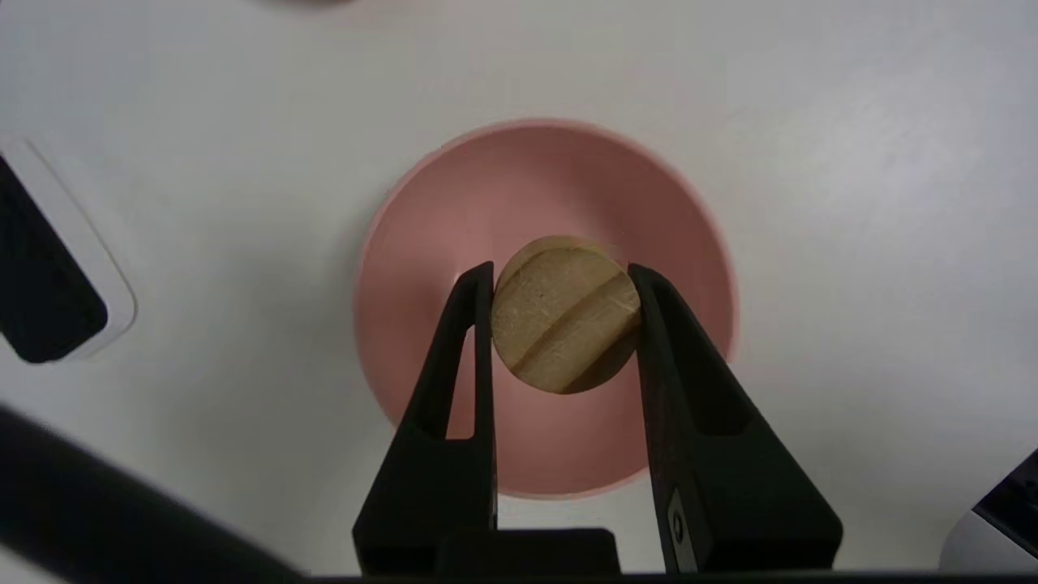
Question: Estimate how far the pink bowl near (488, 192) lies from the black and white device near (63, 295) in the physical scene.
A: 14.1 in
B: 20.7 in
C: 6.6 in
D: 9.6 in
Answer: D

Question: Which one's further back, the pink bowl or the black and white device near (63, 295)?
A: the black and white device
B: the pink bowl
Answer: A

